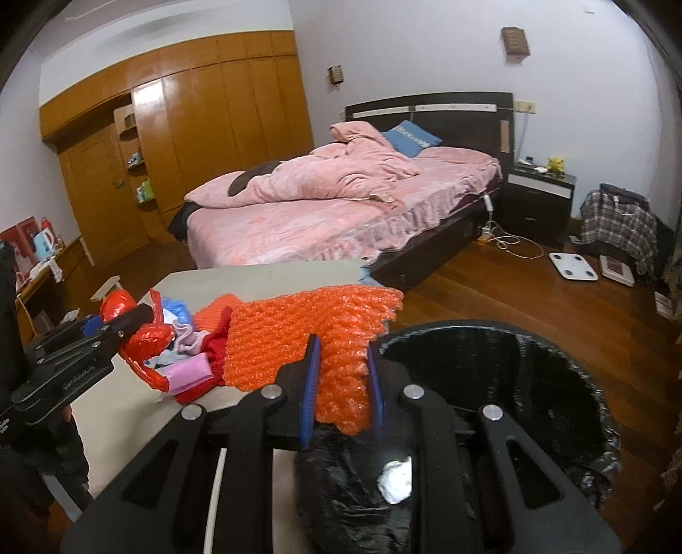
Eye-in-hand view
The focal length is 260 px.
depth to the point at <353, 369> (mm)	100
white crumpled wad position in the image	<396, 481>
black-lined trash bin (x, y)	<503, 383>
